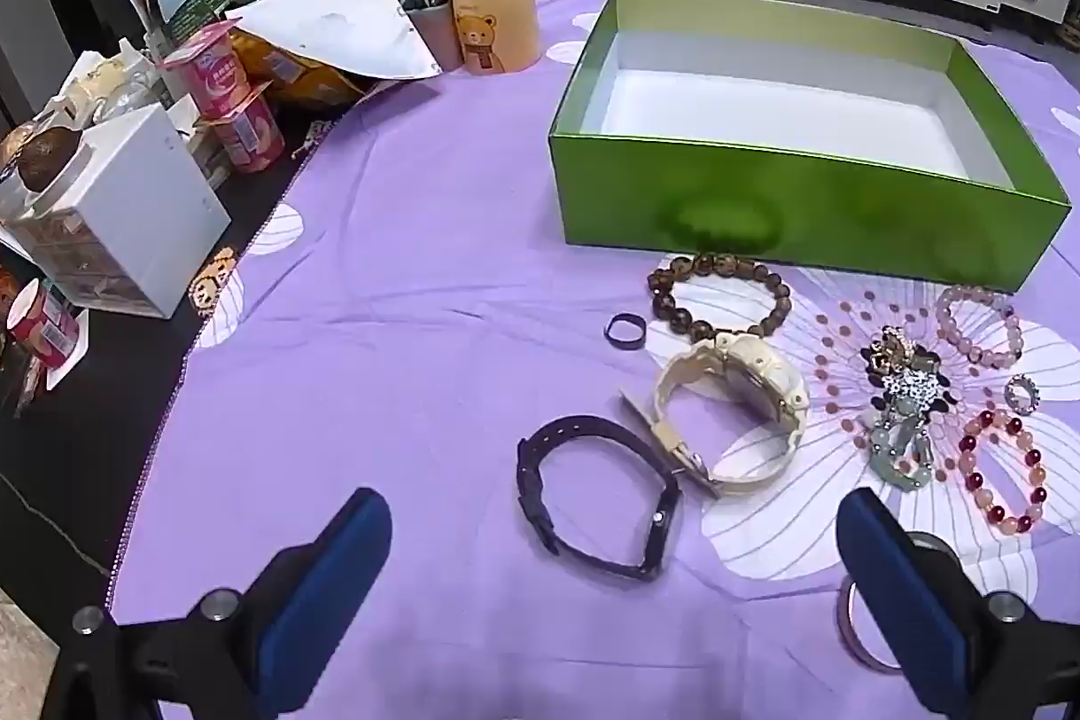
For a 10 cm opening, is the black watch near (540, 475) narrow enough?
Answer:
Yep
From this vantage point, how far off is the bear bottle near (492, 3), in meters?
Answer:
0.368 m from the camera.
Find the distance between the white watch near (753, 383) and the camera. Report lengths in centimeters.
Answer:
20.9 cm from the camera.
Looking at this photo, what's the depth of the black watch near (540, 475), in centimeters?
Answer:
Around 22.2 cm.
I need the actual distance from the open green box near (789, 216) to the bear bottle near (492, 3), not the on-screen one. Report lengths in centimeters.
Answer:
Just about 29.7 cm.
